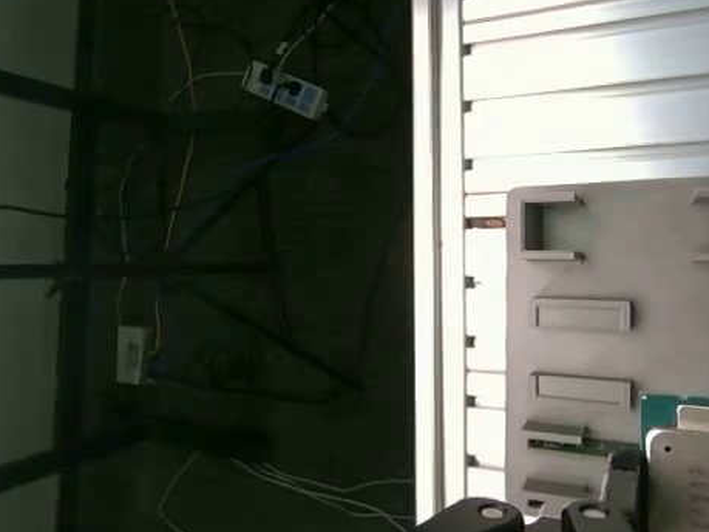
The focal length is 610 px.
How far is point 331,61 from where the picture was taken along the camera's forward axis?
1.246 meters

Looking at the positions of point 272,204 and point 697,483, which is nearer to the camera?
point 697,483

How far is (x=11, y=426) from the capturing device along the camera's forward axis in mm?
1403

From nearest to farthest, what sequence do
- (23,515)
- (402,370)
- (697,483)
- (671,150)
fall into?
1. (697,483)
2. (671,150)
3. (402,370)
4. (23,515)

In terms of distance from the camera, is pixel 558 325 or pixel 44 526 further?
pixel 44 526

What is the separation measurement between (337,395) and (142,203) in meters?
0.662

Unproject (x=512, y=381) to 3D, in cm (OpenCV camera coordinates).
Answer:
(8.0, 5.8, 31.2)

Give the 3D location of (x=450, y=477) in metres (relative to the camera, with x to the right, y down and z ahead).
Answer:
(0.051, 0.112, 0.329)

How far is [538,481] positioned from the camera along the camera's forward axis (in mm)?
304

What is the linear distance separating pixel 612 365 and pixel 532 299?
49 millimetres

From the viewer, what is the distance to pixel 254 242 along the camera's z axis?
52.28 inches

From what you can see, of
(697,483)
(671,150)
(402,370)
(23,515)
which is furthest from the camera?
(23,515)

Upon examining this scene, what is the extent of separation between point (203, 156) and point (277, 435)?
63.6 centimetres

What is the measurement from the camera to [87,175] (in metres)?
1.512

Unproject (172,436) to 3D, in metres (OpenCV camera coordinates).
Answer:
(-0.418, 0.391, 1.423)

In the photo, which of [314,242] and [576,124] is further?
[314,242]

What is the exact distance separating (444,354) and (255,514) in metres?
1.132

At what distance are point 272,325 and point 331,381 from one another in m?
0.177

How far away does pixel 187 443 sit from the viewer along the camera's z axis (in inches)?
55.38

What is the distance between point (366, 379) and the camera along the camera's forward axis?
1.211 metres

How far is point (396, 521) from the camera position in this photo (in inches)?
46.92

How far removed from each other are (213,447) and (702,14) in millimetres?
1297

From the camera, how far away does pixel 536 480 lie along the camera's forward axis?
1.003 feet
